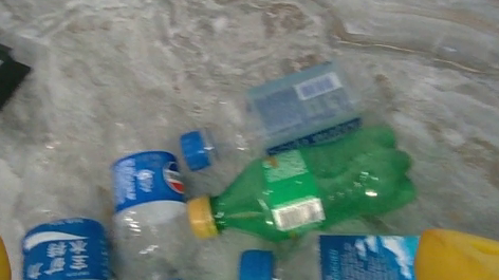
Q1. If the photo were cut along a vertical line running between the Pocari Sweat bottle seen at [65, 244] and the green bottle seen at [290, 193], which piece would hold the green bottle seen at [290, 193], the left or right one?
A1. right

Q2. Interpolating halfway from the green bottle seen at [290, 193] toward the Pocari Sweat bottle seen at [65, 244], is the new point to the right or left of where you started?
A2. left

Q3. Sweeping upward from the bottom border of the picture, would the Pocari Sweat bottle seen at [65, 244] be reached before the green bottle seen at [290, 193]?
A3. yes

